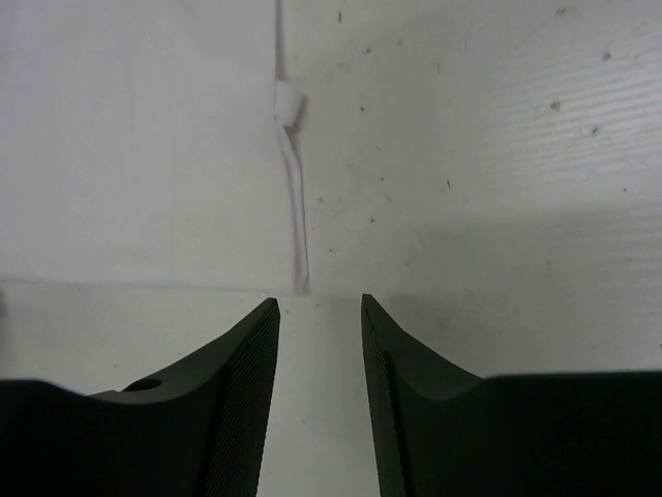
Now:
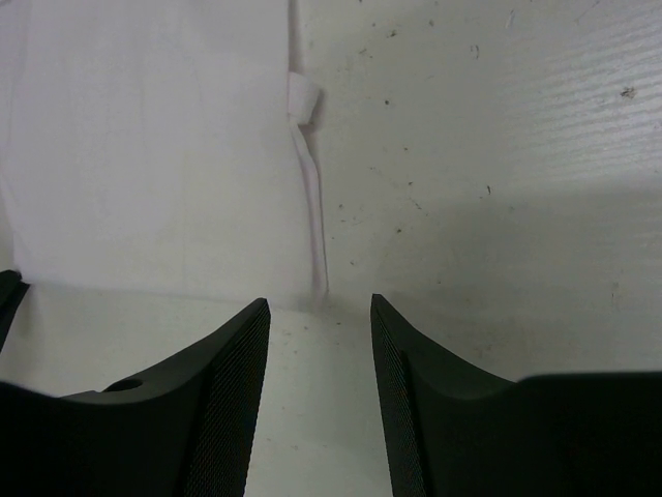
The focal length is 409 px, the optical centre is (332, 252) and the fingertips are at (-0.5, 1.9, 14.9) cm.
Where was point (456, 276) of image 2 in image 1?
[422, 260]
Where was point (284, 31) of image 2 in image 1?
[272, 43]
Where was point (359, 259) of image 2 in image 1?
[337, 246]
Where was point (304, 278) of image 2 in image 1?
[287, 266]
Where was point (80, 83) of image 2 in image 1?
[67, 82]
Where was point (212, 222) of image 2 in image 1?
[200, 217]
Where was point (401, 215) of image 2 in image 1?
[374, 207]
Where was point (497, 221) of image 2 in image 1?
[456, 211]
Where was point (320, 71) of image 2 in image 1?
[303, 80]
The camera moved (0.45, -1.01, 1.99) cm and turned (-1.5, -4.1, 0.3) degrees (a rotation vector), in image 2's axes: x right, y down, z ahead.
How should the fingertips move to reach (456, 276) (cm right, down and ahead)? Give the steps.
Same point in image 1: (422, 260)
Lens distortion: small
With the camera's turn undone = (422, 260) rotated by (1.5, 4.1, -0.3) degrees = (453, 249)
Shift in y = 249 − 276 = -27 px
Pixels from centre = 249 − 252 = -3 px
Depth = (focal length × move down − pixels from centre × move ahead) / shift = (409 × (-1.01) − (-3) × 1.99) / (-27) = (-413.09 − (-5.97)) / (-27) = -407.12 / (-27) = 15.1 cm
Right of the camera = (x − centre x) × depth / focal length = (456 − 332) × 15.1 / 409 = 4.6 cm
Down from the camera = (y − centre y) × depth / focal length = (276 − 252) × 15.1 / 409 = 0.9 cm
Offset = (right, down, depth) − fingertips = (4.6, 0.9, 15.1) − (-0.5, 1.9, 14.9) = (5.1, -1.0, 0.2) cm
Between the fingers? no
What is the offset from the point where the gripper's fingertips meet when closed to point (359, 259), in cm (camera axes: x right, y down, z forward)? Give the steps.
Same point in image 1: (337, 246)
Lens distortion: small
With the camera's turn undone = (337, 246) rotated by (1.5, 4.1, -0.3) degrees = (366, 235)
Shift in y = 235 − 259 = -24 px
Pixels from centre = 235 − 252 = -17 px
Depth = (focal length × move down − pixels from centre × move ahead) / shift = (409 × (-1.01) − (-17) × 1.99) / (-24) = (-413.09 − (-33.83)) / (-24) = -379.26 / (-24) = 15.8 cm
Right of the camera = (x − centre x) × depth / focal length = (359 − 332) × 15.8 / 409 = 1.0 cm
Down from the camera = (y − centre y) × depth / focal length = (259 − 252) × 15.8 / 409 = 0.3 cm
Offset = (right, down, depth) − fingertips = (1.0, 0.3, 15.8) − (-0.5, 1.9, 14.9) = (1.5, -1.6, 0.9) cm
Between the fingers? no
